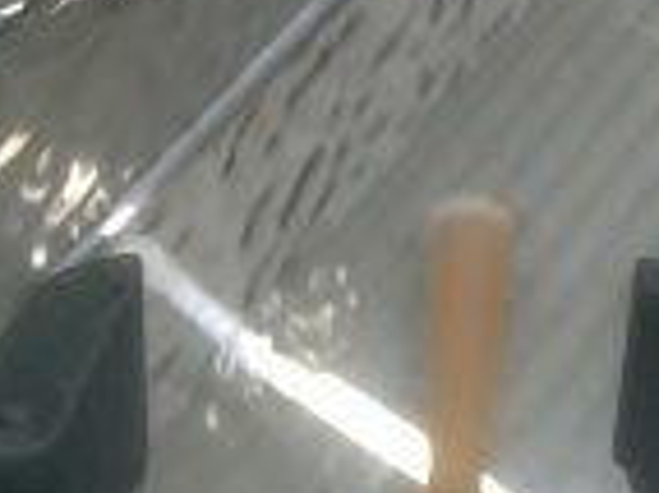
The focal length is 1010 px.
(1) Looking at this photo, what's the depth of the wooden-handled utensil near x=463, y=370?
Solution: Somewhere near 22.9cm.
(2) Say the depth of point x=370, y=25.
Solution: Roughly 22.0cm.
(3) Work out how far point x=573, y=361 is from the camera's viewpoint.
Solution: About 23.8cm.
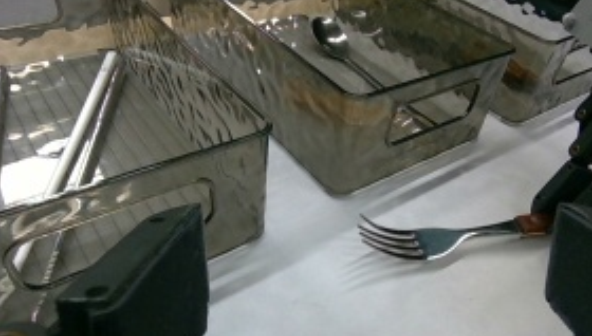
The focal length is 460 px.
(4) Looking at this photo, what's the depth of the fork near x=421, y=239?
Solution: Somewhere near 26.2cm.
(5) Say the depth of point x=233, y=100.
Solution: Roughly 24.9cm.
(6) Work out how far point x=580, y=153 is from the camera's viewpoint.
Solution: About 25.8cm.
